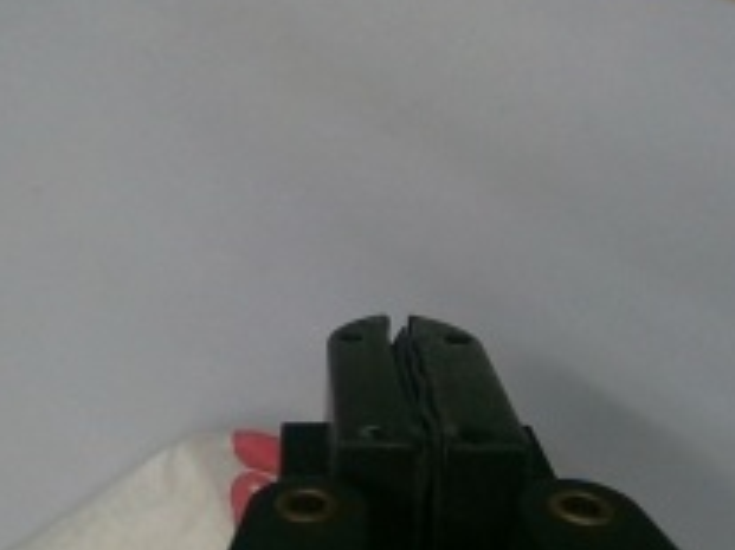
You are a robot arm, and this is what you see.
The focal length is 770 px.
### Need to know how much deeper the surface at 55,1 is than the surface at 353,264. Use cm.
4.9 cm.

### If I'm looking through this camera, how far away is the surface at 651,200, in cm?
16.2 cm.

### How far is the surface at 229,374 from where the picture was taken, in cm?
15.0 cm.

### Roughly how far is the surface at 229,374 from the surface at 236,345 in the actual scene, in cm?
0.6 cm.

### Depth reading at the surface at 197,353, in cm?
15.3 cm.

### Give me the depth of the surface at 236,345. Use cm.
15.3 cm.

